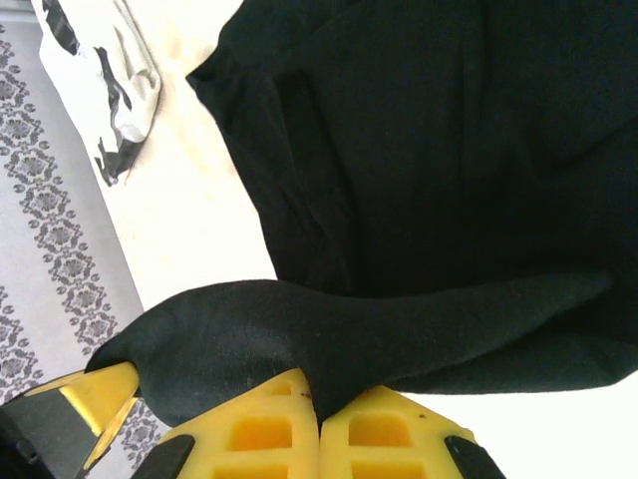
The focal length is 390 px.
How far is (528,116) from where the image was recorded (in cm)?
18.3

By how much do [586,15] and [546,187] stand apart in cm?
7.1

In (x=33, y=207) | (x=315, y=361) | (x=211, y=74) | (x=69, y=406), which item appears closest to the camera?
(x=315, y=361)

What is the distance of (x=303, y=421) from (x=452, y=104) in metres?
0.184

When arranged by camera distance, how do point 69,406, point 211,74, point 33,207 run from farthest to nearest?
point 33,207 → point 211,74 → point 69,406

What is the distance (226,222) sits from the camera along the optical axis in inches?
16.34

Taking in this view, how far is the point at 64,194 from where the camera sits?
664 millimetres

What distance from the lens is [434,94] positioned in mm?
208

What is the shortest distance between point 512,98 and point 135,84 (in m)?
0.362

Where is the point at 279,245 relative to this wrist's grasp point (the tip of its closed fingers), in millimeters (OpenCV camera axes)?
(-34, -33, 243)

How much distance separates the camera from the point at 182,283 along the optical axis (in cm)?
54.7

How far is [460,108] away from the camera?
20.1cm

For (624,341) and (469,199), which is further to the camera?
(469,199)

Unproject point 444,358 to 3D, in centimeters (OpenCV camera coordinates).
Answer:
(3.1, 2.9, 9.8)

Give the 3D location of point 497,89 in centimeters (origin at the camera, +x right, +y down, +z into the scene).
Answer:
(8.6, -7.5, 18.8)

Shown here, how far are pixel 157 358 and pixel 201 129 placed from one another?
10.01 inches

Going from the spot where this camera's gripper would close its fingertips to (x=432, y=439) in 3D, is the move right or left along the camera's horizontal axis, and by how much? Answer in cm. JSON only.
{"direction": "right", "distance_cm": 1.7}

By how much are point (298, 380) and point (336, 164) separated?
7.95 inches

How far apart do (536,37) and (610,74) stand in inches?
1.35

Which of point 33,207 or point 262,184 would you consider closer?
point 262,184

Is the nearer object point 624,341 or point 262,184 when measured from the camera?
point 624,341

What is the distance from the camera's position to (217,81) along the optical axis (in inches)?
12.63

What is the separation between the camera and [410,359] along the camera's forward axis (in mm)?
91

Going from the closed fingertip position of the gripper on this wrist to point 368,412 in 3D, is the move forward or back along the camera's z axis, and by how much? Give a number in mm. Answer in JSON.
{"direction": "back", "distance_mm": 22}

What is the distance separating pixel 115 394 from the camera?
232 mm

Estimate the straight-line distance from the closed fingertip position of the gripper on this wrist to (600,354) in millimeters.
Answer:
146

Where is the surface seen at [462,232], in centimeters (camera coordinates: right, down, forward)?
(8.1, -0.7, 22.2)
